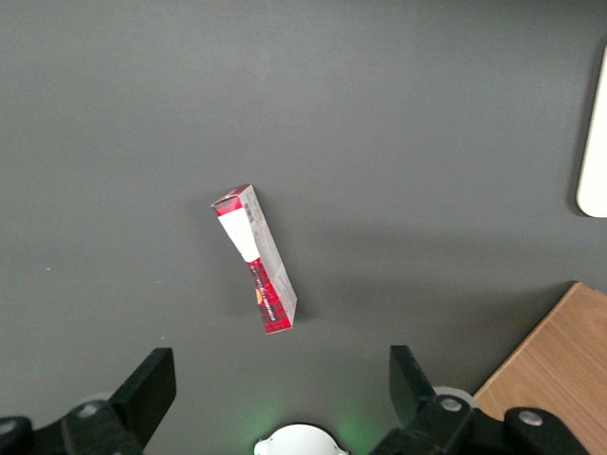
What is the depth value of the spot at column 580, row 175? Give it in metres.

roughly 0.551 metres

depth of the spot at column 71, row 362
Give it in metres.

roughly 0.716 metres

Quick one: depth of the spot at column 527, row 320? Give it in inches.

roughly 24.5 inches

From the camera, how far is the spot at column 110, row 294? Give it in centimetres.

roughly 66.7 centimetres

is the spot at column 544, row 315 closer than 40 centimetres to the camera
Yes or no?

no

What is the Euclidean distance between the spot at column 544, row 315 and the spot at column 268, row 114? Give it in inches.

roughly 22.2 inches

